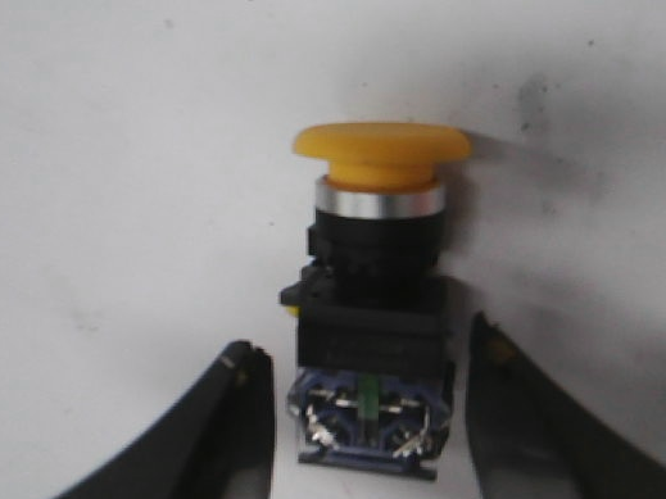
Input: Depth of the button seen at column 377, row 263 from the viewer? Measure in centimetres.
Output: Around 12.6 centimetres.
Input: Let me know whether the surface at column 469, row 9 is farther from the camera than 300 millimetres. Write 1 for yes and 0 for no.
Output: 0
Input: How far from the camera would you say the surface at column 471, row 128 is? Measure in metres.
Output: The surface at column 471, row 128 sits about 0.151 metres away.
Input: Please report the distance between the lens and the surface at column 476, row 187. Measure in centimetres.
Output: The surface at column 476, row 187 sits about 15.3 centimetres away.
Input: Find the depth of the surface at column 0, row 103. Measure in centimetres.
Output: The surface at column 0, row 103 sits about 17.5 centimetres away.
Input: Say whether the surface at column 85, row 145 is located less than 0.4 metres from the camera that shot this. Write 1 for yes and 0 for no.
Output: 1
